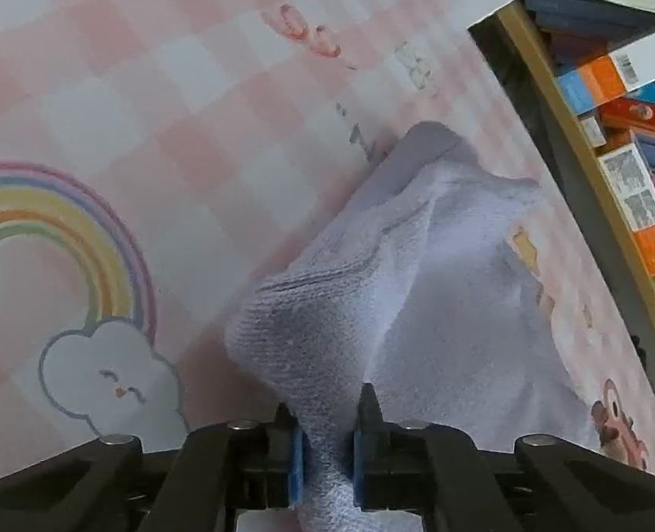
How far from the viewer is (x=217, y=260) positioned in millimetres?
169

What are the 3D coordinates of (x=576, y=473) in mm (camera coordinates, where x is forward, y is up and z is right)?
(83, -33, 39)

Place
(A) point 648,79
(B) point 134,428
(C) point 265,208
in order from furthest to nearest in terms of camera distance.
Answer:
1. (A) point 648,79
2. (C) point 265,208
3. (B) point 134,428

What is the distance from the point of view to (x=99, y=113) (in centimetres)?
15.4

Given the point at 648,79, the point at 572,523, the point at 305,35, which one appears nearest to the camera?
the point at 572,523

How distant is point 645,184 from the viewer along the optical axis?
48.5 cm

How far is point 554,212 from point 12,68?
0.419m

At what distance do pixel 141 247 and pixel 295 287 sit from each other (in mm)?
45

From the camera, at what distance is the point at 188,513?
72 millimetres

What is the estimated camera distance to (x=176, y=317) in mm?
152

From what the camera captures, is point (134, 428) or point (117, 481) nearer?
point (117, 481)

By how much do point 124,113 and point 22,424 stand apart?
0.094 metres

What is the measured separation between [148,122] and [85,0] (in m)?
0.048

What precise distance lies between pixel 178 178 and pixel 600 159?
0.444 meters

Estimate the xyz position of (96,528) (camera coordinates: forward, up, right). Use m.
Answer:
(0.069, -0.036, -0.031)

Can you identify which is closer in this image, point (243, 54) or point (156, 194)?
point (156, 194)

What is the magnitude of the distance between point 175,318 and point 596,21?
1.644 feet

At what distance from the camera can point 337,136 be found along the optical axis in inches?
9.53

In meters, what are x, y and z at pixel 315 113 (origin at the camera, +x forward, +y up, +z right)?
(0.236, 0.063, -0.005)

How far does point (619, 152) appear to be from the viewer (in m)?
0.480

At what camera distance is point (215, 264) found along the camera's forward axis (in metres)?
0.168

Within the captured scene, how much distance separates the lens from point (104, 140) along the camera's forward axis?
15.3cm

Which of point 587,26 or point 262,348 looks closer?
point 262,348
